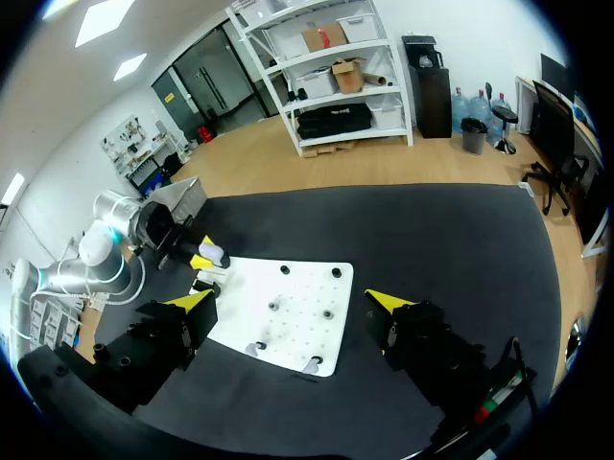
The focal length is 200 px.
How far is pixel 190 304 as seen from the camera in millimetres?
80

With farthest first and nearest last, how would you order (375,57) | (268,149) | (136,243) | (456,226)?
1. (268,149)
2. (375,57)
3. (136,243)
4. (456,226)

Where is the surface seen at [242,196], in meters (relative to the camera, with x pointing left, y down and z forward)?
(0.140, -0.070, 0.522)

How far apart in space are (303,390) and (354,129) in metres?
1.994

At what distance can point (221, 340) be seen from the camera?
0.865 ft

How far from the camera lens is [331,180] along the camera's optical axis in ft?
5.402

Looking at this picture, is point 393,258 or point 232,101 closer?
point 393,258

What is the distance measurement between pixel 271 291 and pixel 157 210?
0.819 feet

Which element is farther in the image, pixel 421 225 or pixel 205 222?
pixel 205 222

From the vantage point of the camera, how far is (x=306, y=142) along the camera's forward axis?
197.3cm

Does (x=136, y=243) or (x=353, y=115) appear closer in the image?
(x=136, y=243)

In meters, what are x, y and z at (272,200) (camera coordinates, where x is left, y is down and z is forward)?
(0.051, -0.051, 0.456)

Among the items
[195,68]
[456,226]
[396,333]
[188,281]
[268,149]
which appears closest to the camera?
[396,333]

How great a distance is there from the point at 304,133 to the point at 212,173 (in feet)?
5.038

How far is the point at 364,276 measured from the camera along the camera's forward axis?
262 mm

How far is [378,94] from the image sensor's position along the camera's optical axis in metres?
1.559

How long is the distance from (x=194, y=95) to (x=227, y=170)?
2511 millimetres

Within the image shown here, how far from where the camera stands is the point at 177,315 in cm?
6.4

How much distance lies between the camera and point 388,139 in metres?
1.747

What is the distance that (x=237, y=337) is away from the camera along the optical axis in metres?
0.259

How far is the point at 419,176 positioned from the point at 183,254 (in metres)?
1.553

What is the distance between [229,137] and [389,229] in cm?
415.2

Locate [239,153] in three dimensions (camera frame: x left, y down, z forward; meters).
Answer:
(0.840, -1.041, 2.842)
